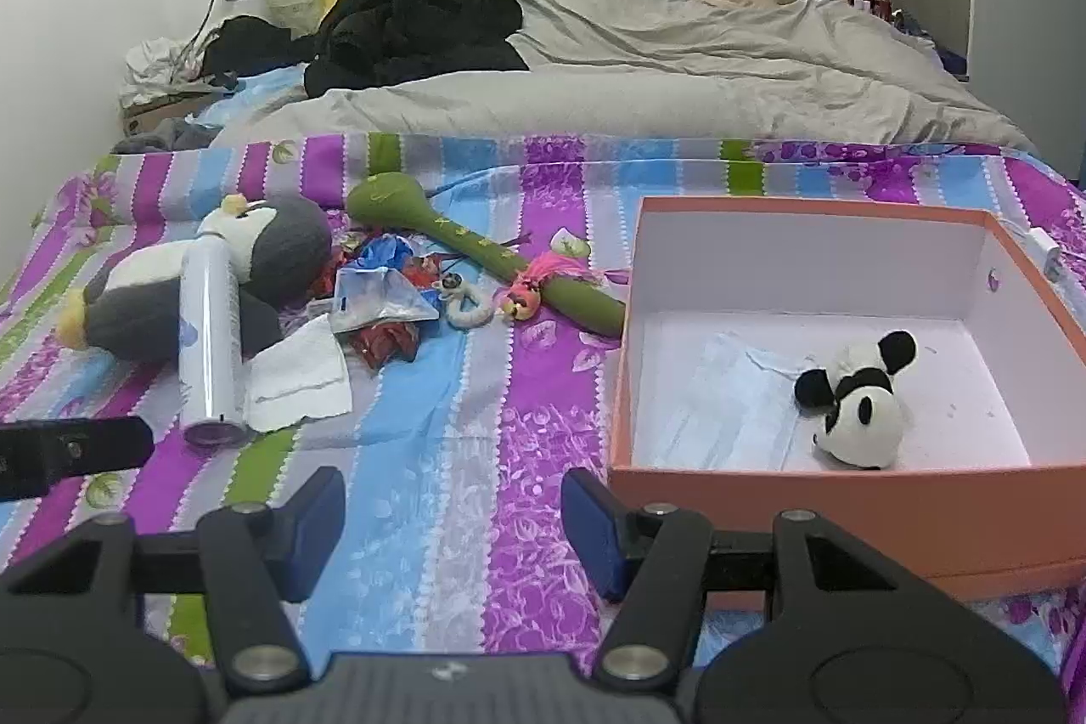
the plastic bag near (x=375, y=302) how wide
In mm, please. 49 mm
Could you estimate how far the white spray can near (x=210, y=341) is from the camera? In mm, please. 536 mm
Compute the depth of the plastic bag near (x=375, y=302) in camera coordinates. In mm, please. 578 mm
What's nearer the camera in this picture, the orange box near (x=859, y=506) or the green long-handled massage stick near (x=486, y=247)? The orange box
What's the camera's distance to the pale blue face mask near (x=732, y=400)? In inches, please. 17.6 in
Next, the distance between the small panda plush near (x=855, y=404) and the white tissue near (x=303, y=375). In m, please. 0.460 m
